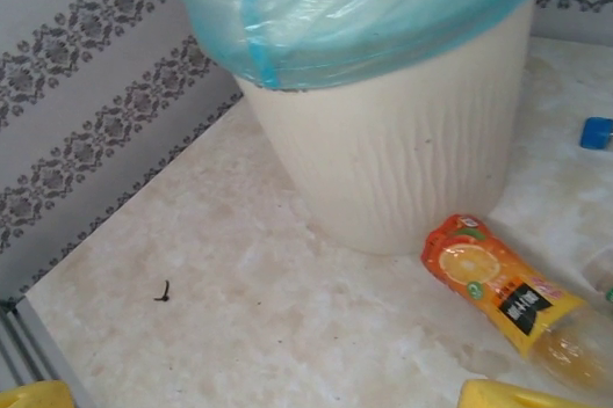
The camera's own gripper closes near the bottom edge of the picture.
(1) Estimate the sideways and vertical offset of the bin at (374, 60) from the gripper's line of sight. Report lengths in metres. Return JSON. Count right and down as positive.
Solution: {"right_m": 0.067, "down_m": -0.046}
(2) How far in front of the tool tip does the juice bottle at (608, 271) sit along the tool axis, ignoring sideways offset (metres)? Return JSON.
Solution: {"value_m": 0.228}
(3) Robot, how far forward along the gripper's pointing direction is the orange-juice bottle at (549, 325) from your fingertips (metres)? Return JSON.
Solution: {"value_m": 0.191}
(4) Determine if the end effector, advanced 0.1 m along its pointing direction, would still be short of the bin. Return JSON.
Solution: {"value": true}
